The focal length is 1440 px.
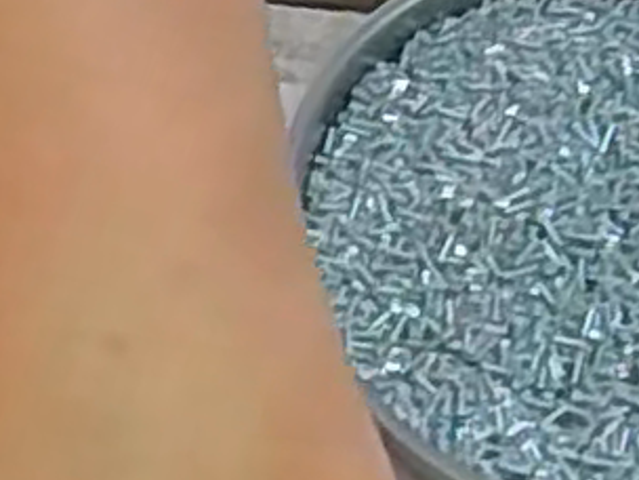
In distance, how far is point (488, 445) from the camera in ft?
0.862

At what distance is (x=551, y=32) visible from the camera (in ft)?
1.023

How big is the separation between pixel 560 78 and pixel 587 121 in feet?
0.038

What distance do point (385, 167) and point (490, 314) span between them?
38mm

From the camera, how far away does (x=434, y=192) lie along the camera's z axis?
0.290 metres

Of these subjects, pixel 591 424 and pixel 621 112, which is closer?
pixel 591 424

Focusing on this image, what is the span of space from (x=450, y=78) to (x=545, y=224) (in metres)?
0.039

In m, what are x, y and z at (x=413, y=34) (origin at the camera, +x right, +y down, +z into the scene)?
(0.020, -0.045, 0.313)

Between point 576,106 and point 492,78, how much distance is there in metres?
0.019

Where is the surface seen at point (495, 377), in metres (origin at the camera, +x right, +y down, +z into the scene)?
(0.033, 0.026, 0.274)

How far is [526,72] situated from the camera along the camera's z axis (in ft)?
0.999

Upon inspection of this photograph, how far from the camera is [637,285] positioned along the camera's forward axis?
0.289 meters

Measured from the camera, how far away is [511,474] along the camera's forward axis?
258mm

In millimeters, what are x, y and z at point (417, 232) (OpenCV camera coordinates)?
(19, -1, 287)

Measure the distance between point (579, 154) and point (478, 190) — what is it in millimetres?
24

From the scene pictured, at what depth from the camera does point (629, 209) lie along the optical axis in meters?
0.293

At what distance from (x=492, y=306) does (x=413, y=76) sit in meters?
0.057

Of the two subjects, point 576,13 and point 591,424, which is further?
point 576,13

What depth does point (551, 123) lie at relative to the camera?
0.298m

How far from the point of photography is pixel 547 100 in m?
0.300
